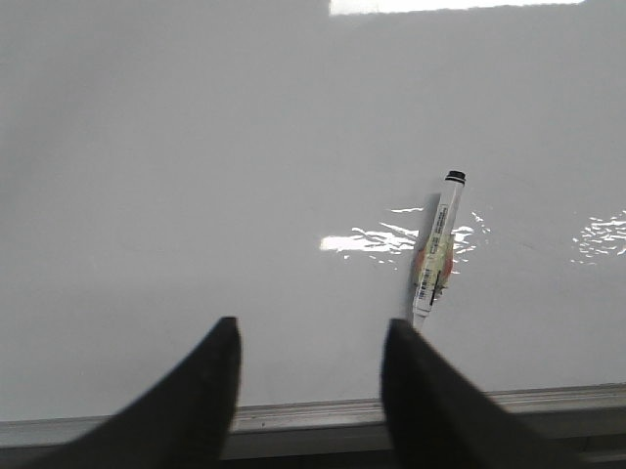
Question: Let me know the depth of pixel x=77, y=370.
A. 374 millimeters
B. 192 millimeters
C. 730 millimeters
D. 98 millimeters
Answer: A. 374 millimeters

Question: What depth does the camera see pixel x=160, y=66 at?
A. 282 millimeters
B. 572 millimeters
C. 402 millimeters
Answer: C. 402 millimeters

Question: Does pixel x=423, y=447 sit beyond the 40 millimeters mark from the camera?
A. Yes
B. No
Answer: A. Yes

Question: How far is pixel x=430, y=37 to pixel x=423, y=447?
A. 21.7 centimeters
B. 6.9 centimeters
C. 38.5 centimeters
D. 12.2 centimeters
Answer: C. 38.5 centimeters

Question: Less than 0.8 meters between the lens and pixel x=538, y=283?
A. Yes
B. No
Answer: A. Yes

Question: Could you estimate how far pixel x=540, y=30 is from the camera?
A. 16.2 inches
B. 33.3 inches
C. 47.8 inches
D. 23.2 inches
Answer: A. 16.2 inches

